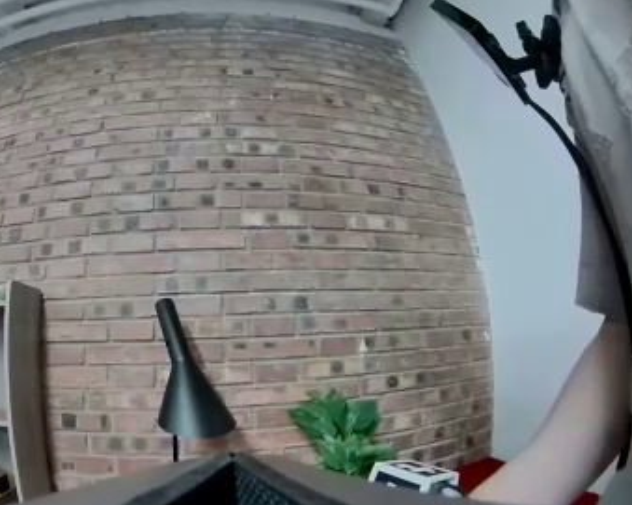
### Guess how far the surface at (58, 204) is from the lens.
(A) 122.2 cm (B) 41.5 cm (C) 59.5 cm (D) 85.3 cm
(C)

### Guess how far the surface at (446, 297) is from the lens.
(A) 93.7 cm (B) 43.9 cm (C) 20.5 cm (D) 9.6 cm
(A)

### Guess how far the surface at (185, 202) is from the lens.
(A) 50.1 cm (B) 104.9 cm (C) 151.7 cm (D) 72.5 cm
(D)

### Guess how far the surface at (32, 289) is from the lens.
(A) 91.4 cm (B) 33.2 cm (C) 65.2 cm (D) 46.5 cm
(D)

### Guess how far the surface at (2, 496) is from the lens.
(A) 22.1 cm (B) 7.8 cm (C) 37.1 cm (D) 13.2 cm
(A)

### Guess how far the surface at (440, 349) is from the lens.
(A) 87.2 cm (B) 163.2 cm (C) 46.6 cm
(A)

